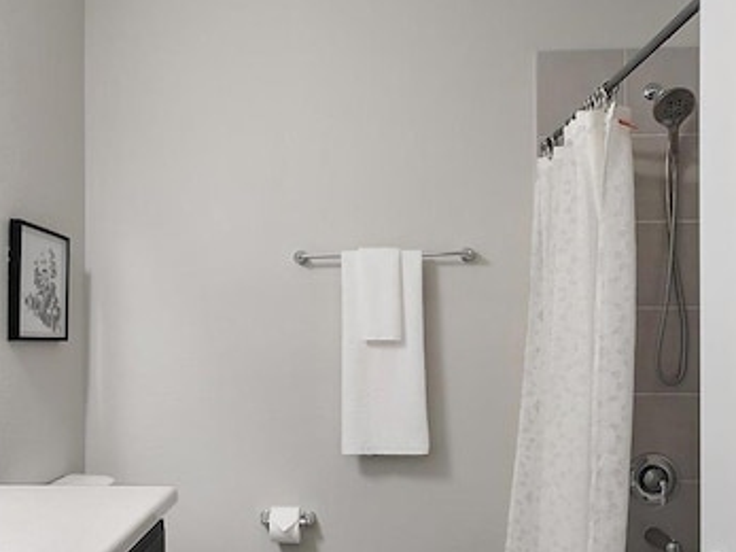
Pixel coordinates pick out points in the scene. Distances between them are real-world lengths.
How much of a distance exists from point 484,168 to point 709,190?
4.72ft

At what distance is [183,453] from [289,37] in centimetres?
152

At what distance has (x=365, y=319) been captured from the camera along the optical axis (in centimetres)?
242

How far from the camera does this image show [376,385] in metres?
2.43

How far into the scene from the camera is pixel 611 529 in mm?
1733

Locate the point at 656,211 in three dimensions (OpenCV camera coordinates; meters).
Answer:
(0.95, -0.21, 2.51)

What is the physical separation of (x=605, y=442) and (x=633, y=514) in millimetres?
840

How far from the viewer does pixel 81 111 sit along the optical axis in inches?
99.2

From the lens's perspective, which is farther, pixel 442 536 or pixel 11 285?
pixel 442 536

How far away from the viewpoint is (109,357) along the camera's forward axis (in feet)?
8.19

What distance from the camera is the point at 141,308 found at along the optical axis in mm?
2515

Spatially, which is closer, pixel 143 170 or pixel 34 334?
pixel 34 334

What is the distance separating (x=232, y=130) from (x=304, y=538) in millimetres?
1462

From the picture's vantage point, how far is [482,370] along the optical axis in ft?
8.28

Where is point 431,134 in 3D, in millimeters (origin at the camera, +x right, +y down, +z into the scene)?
(212, -486, 2560)

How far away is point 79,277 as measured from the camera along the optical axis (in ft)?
8.11

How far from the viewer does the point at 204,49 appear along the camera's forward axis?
8.43 feet

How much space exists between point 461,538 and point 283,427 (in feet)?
2.37

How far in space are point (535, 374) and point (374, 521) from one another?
30.0 inches

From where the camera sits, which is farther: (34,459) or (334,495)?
(334,495)

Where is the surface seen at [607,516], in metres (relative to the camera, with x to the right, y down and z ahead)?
(0.56, 0.57, 1.73)
